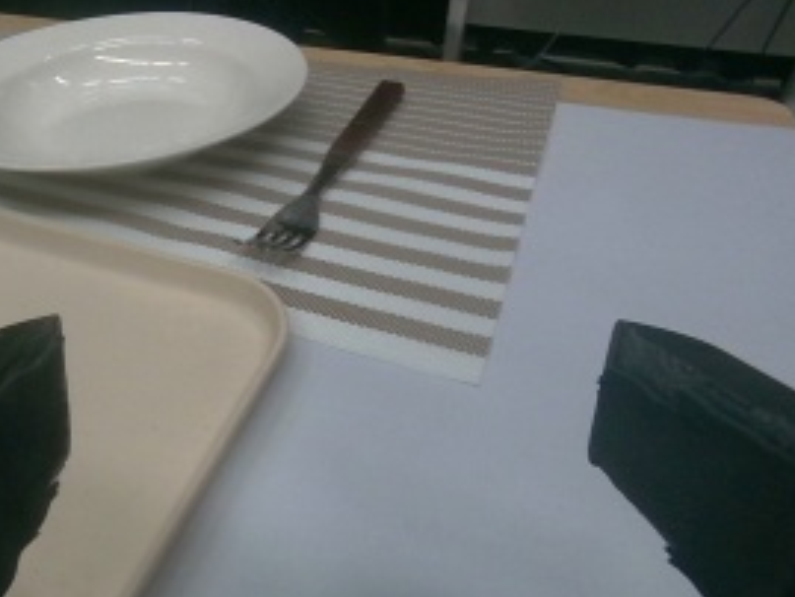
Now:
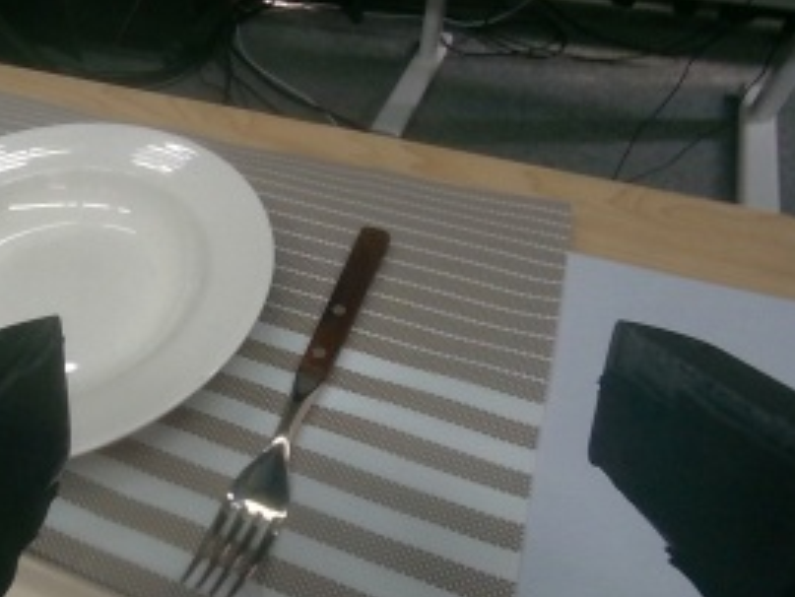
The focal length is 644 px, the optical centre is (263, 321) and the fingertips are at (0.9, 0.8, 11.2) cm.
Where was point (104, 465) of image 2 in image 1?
[163, 209]
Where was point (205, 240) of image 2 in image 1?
[251, 74]
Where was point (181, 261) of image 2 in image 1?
[230, 93]
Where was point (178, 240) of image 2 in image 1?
[229, 81]
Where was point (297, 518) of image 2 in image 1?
[323, 237]
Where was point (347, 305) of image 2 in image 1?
[367, 121]
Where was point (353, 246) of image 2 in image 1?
[372, 92]
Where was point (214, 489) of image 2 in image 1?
[255, 222]
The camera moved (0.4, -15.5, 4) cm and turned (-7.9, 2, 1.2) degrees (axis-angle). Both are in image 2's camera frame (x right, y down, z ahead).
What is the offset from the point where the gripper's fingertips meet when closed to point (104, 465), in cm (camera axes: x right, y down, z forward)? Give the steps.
In image 1: (163, 209)
Lens distortion: small
Without the rotation = (163, 209) rotated by (7.9, -2, -1.2) degrees = (133, 116)
Parallax in y = 116 − 465 = -349 px
Pixels from centre = 116 − 321 = -205 px
Depth = (focal length × move down − pixels from centre × move ahead) / parallax = (644 × (-15.5) − (-205) × 4) / (-349) = (-9982 − (-820)) / (-349) = -9162 / (-349) = 26.3 cm
Right of the camera = (x − centre x) × depth / focal length = (104 − 263) × 26.3 / 644 = -6.5 cm
Down from the camera = (y − centre y) × depth / focal length = (465 − 321) × 26.3 / 644 = 5.9 cm
From the fingertips = (right, down, depth) − fingertips = (-6.5, 5.9, 26.3) − (0.9, 0.8, 11.2) = (-7.4, 5.1, 15.1) cm
Between the fingers? no
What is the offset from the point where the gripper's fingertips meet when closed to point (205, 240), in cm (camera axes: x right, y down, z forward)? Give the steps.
In image 1: (251, 74)
Lens distortion: small
Without the rotation = (251, 74) rotated by (7.9, -2, -1.2) degrees = (220, -34)
Parallax in y = -34 − 240 = -274 px
Pixels from centre = -34 − 321 = -355 px
Depth = (focal length × move down − pixels from centre × move ahead) / parallax = (644 × (-15.5) − (-355) × 4) / (-274) = (-9982 − (-1420)) / (-274) = -8562 / (-274) = 31.2 cm
Right of the camera = (x − centre x) × depth / focal length = (205 − 263) × 31.2 / 644 = -2.8 cm
Down from the camera = (y − centre y) × depth / focal length = (240 − 321) × 31.2 / 644 = -3.9 cm
From the fingertips = (right, down, depth) − fingertips = (-2.8, -3.9, 31.2) − (0.9, 0.8, 11.2) = (-3.7, -4.7, 20.0) cm
Between the fingers? no
